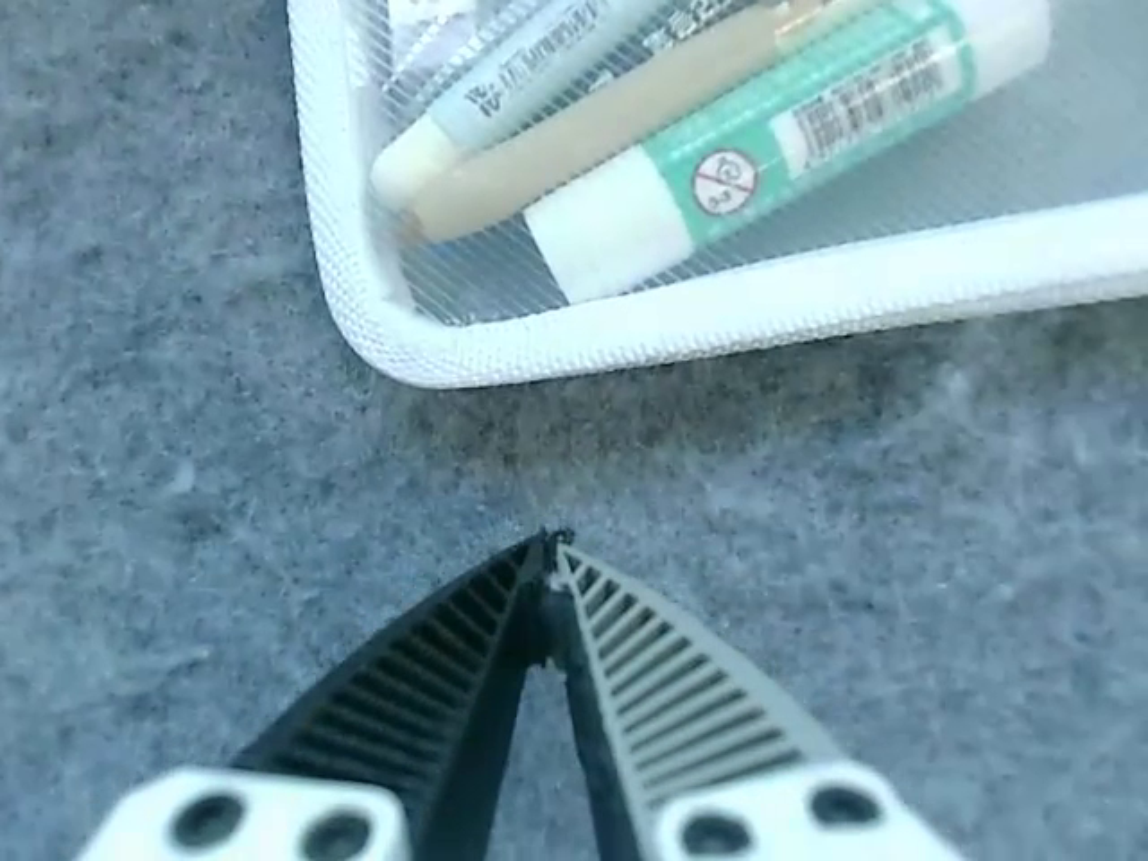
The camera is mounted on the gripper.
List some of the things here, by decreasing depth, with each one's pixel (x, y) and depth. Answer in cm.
1. white mesh pouch: [890, 164], 13.6 cm
2. light blue tube: [562, 40], 12.9 cm
3. beige wooden stick: [497, 183], 12.8 cm
4. green white glue stick: [899, 69], 11.8 cm

